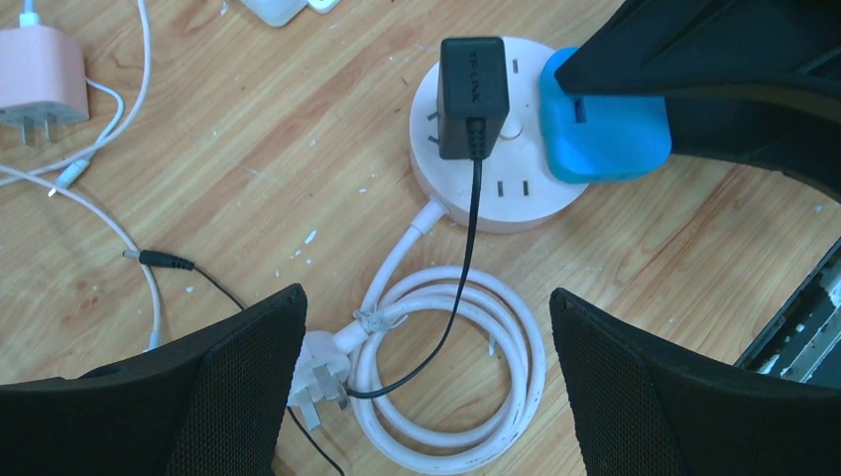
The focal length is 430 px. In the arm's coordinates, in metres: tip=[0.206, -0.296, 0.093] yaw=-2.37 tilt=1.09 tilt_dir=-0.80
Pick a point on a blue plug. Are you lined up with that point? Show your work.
Blue plug: at (605, 131)
Going straight down, the gripper lands at: (426, 308)
Gap right in the image ≈ 0.082 m
Gap up in the image ≈ 0.082 m
Image right, in the arm's axes = (cos(yaw), sin(yaw)) = (cos(-2.37), sin(-2.37)) = (-0.717, -0.697)
Image up, in the arm's axes = (-sin(yaw), cos(yaw)) = (0.697, -0.717)
Move = gap right · image right + gap up · image up = 0.082 · (-0.717, -0.697) + 0.082 · (0.697, -0.717) = (-0.002, -0.116) m
Goal = tip + move = (0.206, -0.296) + (-0.002, -0.116) = (0.204, -0.412) m
Distance to move = √((-0.002)² + (-0.116)²) = 0.116 m
Lined up (within 0.02 m)? 0.116 ≥ 0.02, so no
